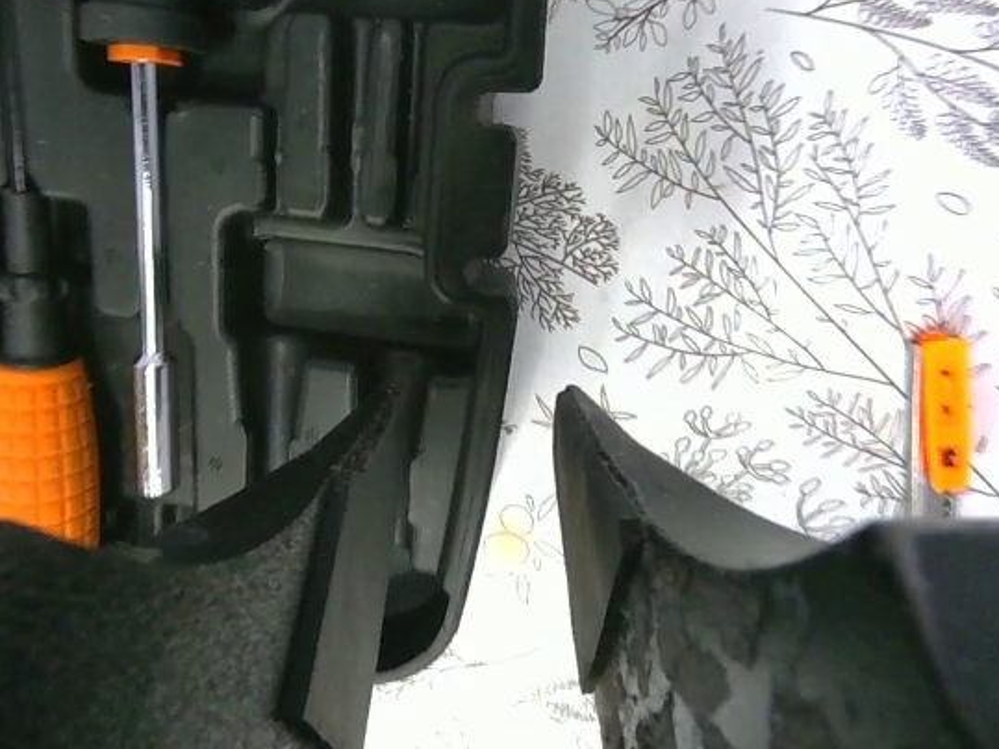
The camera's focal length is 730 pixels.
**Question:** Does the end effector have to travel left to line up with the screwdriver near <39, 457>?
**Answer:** yes

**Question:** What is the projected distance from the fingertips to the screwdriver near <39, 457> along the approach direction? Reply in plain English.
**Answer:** For the fingertips to be even with the screwdriver near <39, 457>, the arm must advance 0.5 cm.

